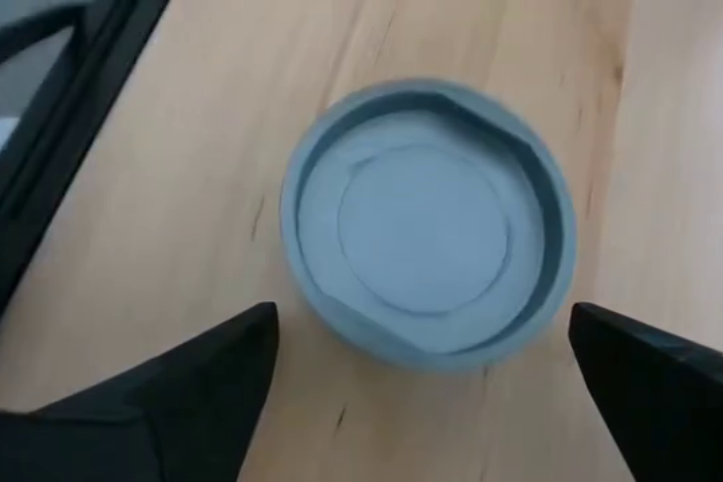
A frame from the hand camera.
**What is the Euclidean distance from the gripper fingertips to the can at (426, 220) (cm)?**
2.6 centimeters

